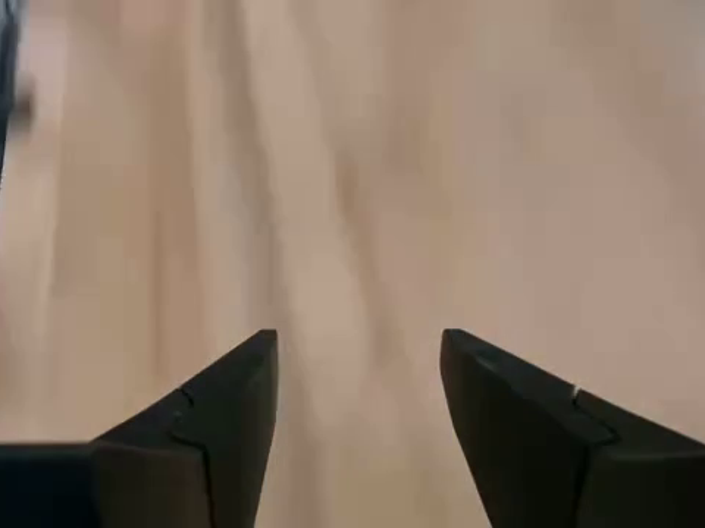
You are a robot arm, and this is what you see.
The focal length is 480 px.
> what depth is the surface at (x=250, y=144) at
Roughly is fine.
290 mm
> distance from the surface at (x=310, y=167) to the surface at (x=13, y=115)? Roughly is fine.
230 mm
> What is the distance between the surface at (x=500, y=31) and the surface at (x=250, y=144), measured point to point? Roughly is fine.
171 mm
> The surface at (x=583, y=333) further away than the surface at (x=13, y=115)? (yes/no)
No
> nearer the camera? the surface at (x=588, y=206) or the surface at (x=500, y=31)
The surface at (x=588, y=206)
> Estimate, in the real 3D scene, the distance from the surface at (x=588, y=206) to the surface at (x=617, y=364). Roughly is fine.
81 mm
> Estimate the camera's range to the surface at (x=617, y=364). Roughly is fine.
218 mm
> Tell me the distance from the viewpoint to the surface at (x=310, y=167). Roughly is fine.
278 mm
